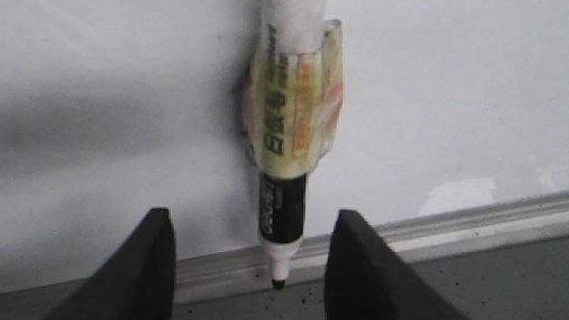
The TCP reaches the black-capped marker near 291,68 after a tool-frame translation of 0.4 in to the right, 1.2 in up and 1.2 in forward.
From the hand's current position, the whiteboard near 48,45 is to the left.
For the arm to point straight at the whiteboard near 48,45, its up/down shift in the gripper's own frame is 1.2 in up.
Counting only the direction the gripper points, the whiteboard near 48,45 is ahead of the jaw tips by 2.0 in.
